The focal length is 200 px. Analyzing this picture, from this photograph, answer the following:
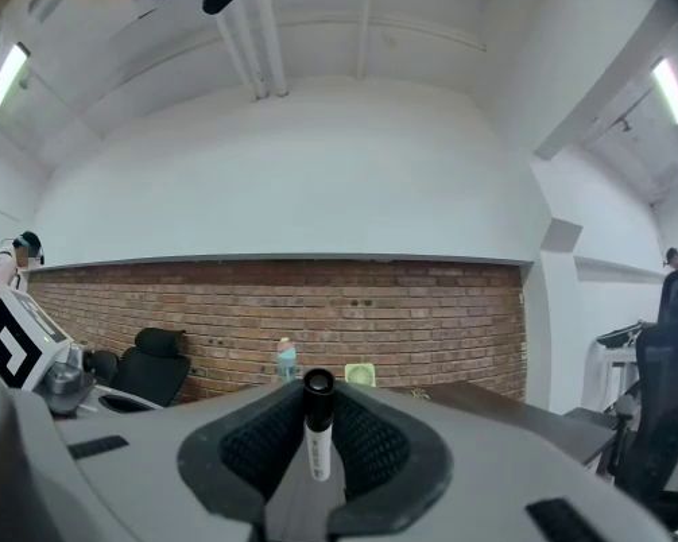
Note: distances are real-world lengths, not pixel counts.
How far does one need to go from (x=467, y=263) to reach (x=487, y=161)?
2.596 ft

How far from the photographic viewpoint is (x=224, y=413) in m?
0.061

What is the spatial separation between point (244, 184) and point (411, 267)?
1.070 meters

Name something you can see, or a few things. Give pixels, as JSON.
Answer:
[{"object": "marker", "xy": [317, 440]}]

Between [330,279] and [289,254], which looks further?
[330,279]

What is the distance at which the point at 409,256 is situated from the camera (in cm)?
101.7

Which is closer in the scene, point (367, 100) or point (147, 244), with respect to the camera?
point (147, 244)

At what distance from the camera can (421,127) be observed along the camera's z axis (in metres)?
1.253

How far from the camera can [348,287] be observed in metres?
1.075

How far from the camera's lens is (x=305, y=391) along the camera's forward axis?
9.5cm

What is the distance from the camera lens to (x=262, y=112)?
1248 mm

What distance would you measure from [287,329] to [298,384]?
3.190ft

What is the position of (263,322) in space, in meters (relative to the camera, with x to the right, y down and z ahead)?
(-0.399, 0.274, 1.009)

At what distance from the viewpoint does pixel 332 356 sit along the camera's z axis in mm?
979

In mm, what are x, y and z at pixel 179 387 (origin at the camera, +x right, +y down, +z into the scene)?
(-725, 532, 687)

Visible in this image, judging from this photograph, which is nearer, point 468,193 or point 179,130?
point 468,193

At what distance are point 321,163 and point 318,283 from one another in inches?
27.41

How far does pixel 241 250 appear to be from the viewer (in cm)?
96.7
